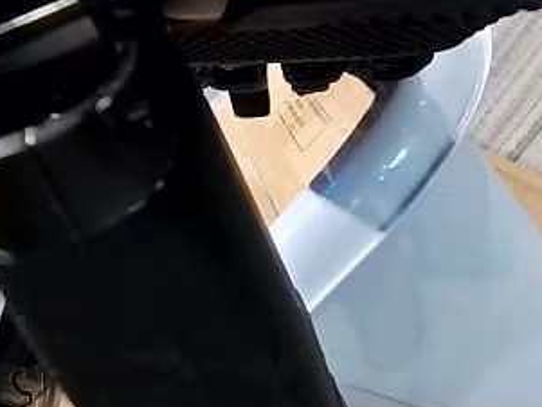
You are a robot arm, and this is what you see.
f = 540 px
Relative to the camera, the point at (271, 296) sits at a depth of 3 inches.
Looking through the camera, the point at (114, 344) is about 3 inches away.
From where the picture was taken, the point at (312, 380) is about 3 inches away.
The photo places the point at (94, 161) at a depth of 2 inches.
